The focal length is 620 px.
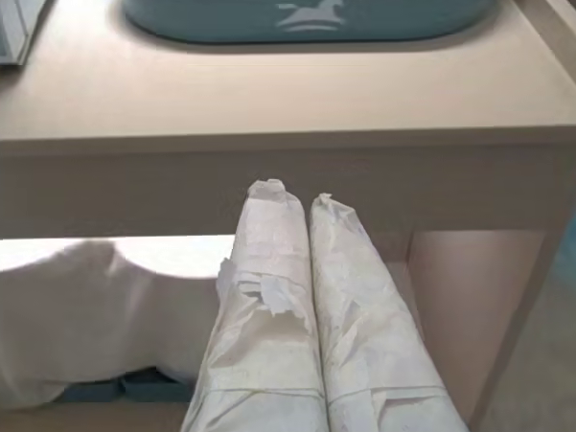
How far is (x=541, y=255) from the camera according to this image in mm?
534

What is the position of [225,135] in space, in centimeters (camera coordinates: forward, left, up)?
(43.4, 4.4, 5.5)

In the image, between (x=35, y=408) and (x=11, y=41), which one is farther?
(x=35, y=408)

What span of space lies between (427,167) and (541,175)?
0.283 feet

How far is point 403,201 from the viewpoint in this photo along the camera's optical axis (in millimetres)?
481

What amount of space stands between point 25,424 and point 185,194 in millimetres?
513

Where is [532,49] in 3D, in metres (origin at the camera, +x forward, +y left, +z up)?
(0.520, -0.194, 0.132)

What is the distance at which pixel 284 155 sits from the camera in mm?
446

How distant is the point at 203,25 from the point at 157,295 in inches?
12.04

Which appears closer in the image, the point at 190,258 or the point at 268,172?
the point at 268,172

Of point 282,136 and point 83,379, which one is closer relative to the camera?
point 282,136

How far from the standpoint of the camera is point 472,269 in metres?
0.698

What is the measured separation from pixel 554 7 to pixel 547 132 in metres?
0.132

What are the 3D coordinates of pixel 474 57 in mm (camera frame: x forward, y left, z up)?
(511, -146, 124)

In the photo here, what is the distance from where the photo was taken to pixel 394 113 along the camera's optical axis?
1.478 feet

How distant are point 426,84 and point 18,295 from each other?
1.639 feet

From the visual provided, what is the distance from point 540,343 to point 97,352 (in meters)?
1.049

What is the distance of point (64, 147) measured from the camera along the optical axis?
0.433 metres

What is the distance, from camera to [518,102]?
46.2 cm

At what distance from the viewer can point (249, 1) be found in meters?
0.506

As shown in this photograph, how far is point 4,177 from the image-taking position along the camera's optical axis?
1.468ft
